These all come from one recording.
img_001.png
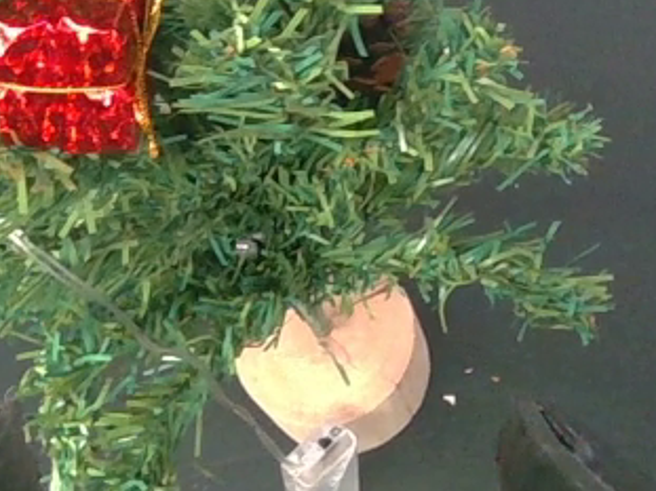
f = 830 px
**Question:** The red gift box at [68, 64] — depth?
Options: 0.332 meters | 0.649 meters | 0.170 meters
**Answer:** 0.170 meters

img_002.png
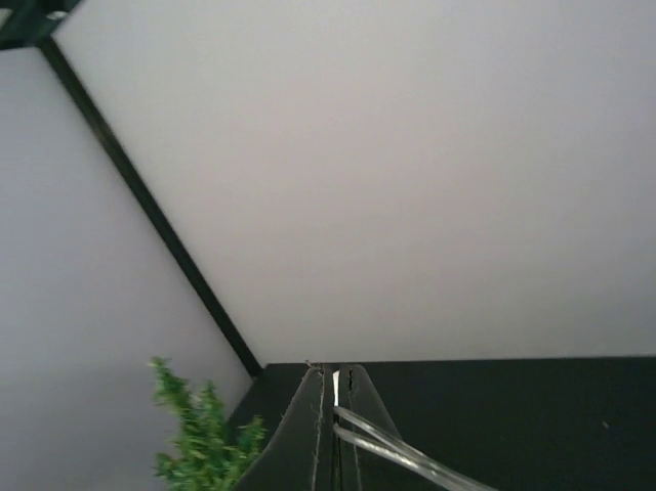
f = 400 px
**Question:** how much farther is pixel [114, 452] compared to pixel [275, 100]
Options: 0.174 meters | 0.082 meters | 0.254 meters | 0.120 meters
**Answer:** 0.120 meters

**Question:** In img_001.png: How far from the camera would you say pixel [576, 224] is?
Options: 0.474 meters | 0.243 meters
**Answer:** 0.474 meters

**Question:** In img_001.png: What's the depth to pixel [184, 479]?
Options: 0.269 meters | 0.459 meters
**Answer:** 0.459 meters

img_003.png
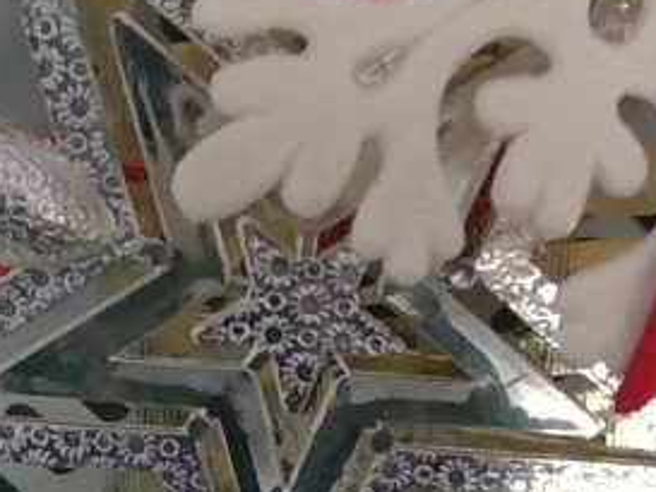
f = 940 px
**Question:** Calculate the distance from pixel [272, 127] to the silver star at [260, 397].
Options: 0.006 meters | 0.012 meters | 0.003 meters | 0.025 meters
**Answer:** 0.025 meters

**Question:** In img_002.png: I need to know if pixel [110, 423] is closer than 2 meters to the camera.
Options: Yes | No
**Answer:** Yes

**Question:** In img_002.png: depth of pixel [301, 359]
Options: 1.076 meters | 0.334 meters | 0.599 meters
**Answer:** 1.076 meters

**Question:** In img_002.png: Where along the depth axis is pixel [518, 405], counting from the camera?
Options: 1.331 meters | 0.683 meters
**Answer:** 0.683 meters

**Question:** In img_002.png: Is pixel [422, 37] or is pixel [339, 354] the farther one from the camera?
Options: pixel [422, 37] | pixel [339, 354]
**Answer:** pixel [339, 354]

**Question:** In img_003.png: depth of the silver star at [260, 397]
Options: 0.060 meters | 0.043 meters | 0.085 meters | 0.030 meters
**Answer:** 0.085 meters

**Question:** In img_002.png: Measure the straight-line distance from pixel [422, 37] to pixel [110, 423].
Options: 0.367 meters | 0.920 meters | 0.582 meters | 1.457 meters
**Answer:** 0.920 meters

